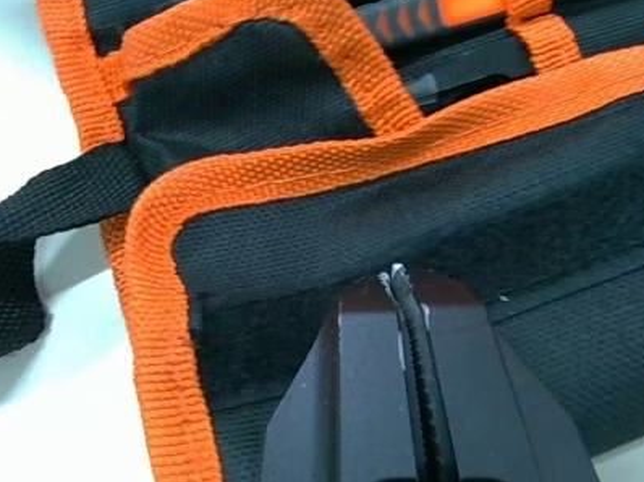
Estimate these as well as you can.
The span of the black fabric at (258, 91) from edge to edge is one inch.
